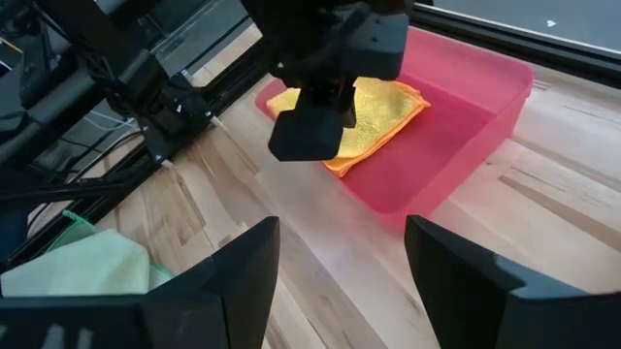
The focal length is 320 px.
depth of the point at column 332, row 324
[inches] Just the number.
11.3
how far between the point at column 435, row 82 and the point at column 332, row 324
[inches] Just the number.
11.7
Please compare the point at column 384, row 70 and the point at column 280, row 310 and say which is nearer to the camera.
point at column 384, row 70
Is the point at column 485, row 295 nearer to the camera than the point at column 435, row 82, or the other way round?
point at column 485, row 295
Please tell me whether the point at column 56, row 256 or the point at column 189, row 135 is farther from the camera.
point at column 189, row 135
